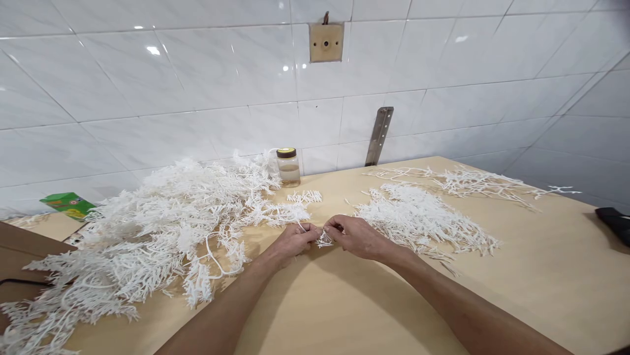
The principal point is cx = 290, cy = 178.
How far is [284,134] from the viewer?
0.535 meters

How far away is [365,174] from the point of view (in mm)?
615

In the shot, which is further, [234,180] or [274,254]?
[234,180]

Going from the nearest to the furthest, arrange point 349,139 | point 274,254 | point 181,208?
point 274,254 < point 181,208 < point 349,139

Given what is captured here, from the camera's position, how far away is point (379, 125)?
1.886 feet

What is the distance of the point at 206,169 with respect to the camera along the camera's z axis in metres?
0.484

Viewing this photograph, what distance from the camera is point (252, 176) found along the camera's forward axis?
54.2 centimetres

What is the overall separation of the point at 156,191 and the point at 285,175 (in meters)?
0.366

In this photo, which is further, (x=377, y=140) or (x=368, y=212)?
(x=377, y=140)

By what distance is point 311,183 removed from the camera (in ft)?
1.974

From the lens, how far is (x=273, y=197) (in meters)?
0.539

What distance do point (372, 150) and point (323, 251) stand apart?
0.544m

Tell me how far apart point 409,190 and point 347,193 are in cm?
17.6

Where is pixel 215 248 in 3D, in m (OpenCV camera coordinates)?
(-0.184, 0.227, 0.381)

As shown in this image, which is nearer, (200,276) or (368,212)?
(200,276)

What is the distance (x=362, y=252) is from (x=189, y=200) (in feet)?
1.343

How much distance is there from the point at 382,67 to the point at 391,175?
1.488 feet

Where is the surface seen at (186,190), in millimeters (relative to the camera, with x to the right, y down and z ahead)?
(-243, 39, 364)

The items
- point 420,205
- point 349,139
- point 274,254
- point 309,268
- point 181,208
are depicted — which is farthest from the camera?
point 349,139

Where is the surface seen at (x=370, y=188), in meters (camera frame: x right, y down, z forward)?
(0.272, 0.047, 0.534)

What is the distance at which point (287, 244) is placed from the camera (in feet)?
0.940

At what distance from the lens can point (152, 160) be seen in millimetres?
516

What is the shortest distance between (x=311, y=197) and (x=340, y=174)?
8.34 inches
